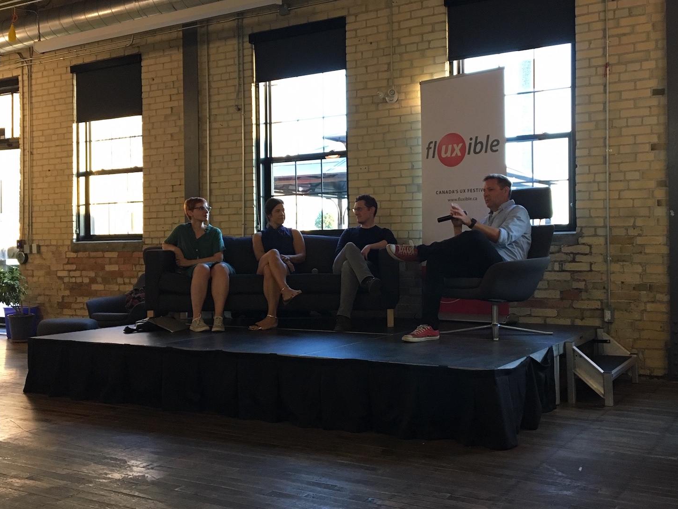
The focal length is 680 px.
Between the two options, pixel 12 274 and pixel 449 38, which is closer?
pixel 449 38

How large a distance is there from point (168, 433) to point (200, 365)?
609 millimetres

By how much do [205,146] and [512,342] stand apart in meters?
4.30

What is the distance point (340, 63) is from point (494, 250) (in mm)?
2872

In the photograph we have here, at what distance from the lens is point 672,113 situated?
4977mm

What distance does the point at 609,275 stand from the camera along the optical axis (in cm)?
524

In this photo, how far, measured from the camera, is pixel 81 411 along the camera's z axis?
4.42m

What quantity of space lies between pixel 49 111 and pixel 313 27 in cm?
382

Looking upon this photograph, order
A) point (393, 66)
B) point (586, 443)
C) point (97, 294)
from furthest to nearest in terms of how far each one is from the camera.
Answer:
1. point (97, 294)
2. point (393, 66)
3. point (586, 443)

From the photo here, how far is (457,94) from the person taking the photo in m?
5.74

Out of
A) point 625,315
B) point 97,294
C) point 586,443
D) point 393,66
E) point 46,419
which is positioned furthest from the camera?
point 97,294

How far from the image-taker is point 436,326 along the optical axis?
462cm

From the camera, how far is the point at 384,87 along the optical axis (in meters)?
6.30

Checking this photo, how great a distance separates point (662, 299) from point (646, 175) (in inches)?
37.3

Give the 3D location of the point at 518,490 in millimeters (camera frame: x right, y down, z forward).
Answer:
(716, 941, 2701)

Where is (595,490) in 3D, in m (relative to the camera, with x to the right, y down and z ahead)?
(1.02, 0.93, 2.67)

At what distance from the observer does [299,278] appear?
5506 mm

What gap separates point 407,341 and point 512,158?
220 centimetres

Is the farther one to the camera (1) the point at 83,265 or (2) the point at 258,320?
(1) the point at 83,265

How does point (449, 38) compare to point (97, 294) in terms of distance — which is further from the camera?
point (97, 294)

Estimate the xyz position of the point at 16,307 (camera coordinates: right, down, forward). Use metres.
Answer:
(-3.84, 0.64, 8.31)

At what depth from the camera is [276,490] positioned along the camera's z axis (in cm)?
280

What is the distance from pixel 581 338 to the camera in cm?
479
